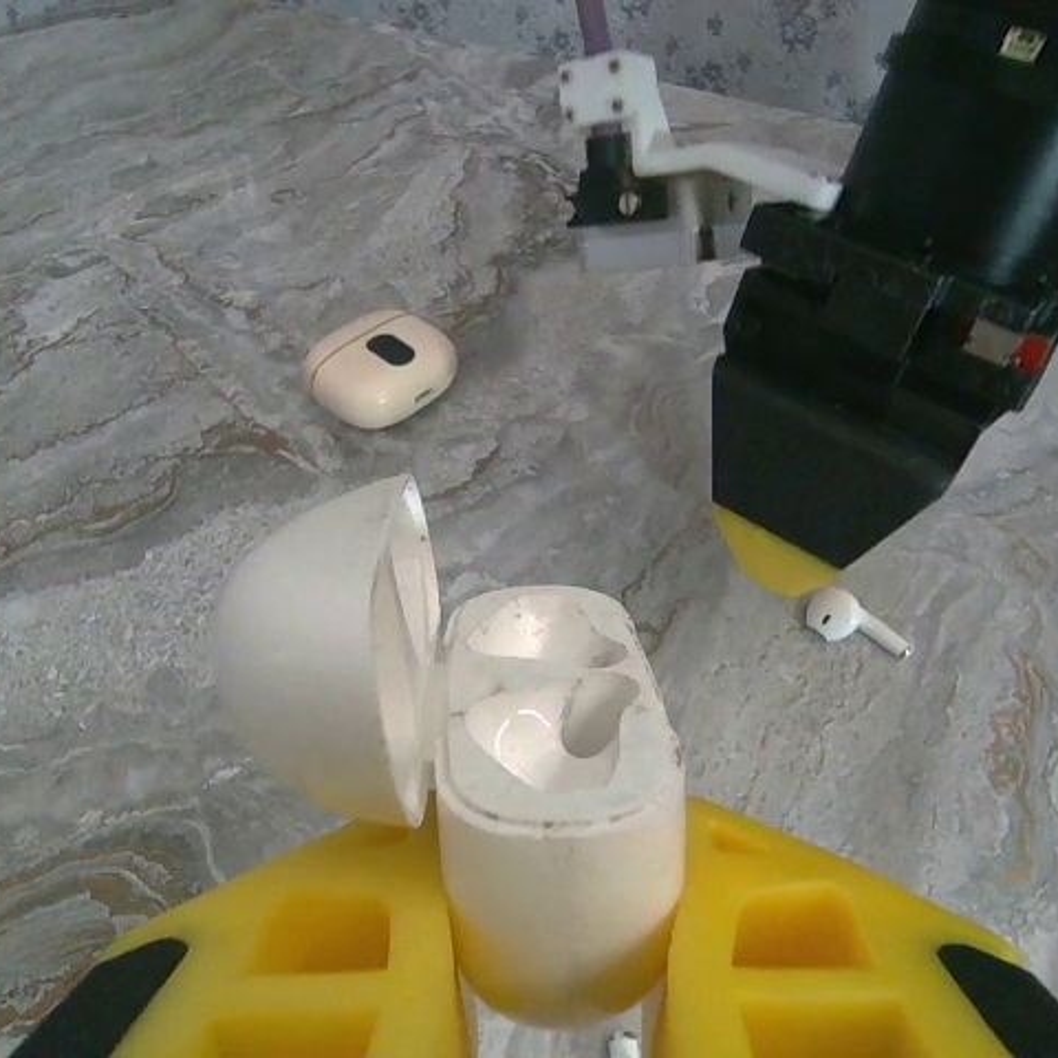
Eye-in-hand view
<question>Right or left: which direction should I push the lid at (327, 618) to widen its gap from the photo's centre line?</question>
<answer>Left</answer>
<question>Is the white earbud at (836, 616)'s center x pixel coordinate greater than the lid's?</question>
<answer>Yes</answer>
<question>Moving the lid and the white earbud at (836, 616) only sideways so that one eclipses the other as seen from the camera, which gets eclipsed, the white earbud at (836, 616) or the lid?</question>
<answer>The white earbud</answer>
